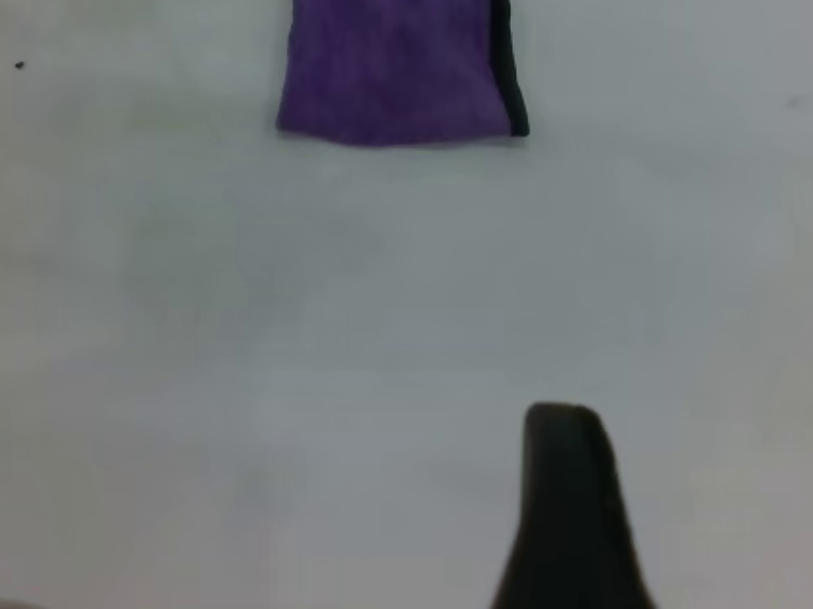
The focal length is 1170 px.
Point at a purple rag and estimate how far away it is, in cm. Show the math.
Position in the image: (401, 52)
Endpoints: (292, 33), (510, 35)
Span in the image = √((510 - 292)² + (35 - 33)²) = 218 px
Real span ≈ 10.6 cm
Depth = focal length × real span / span in the image = 1170 × 10.6 / 218 = 56.9 cm
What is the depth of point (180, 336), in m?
0.497
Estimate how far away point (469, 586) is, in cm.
44.6
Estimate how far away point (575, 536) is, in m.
0.098
